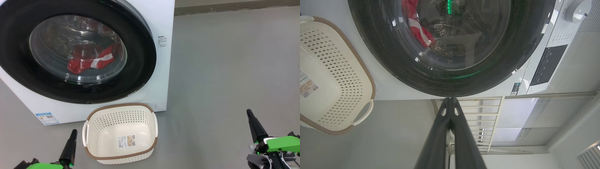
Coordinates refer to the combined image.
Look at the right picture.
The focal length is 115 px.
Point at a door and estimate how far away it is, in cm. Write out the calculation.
Location: (394, 61)
Edge pixels: (368, 48), (535, 48)
Apparent size = 535 − 368 = 167 px
Real size ≈ 47.3 cm
Distance = focal length × real size ÷ apparent size = 115 × 47.3 ÷ 167 = 32.6 cm
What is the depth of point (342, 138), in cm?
44.7
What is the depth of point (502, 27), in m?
0.313
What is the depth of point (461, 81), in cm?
40.9
